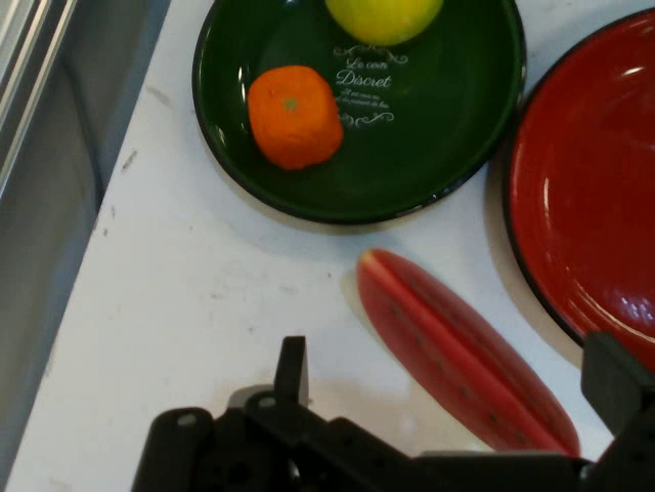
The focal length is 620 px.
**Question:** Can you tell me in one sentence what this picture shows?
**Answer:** A black robotic gripper is over a white surface holding plates, some fruit and what looks like a watermelon slice.

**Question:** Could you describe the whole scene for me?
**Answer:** The view looks down on a scuffed white surface with a green plate and a red plate on it. The green plate holds an orange fruit and a yellow one, and a red, watermelon-like wedge lies on the surface below the plates. Black gripper parts show along the bottom, and a grey area with metallic strips is on the left.

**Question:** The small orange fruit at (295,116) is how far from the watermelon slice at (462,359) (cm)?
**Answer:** 18.2

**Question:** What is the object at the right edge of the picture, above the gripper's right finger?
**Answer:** It is a shiny red plate with a dark rim.

